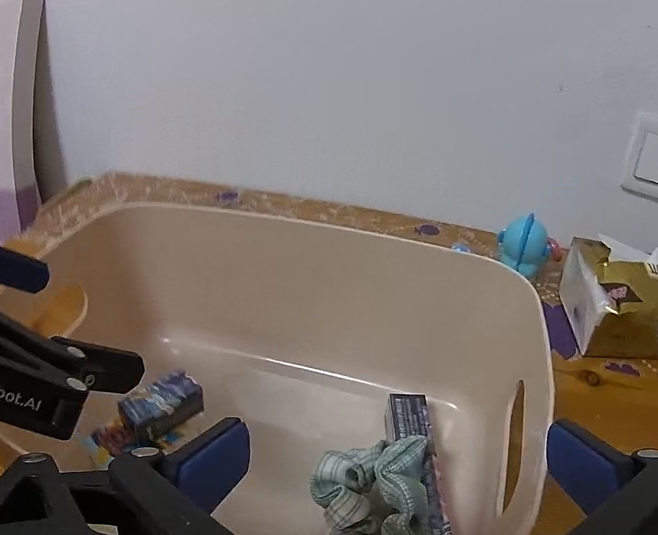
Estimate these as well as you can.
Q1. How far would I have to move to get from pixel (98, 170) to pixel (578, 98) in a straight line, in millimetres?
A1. 661mm

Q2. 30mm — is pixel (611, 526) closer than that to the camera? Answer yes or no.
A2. no

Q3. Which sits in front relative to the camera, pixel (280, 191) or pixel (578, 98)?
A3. pixel (578, 98)

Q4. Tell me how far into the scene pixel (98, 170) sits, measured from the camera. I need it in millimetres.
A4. 724mm

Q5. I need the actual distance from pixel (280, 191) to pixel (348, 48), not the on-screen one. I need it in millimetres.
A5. 200mm

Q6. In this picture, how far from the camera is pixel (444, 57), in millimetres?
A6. 485mm

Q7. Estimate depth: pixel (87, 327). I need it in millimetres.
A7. 337mm

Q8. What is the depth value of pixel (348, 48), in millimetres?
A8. 515mm

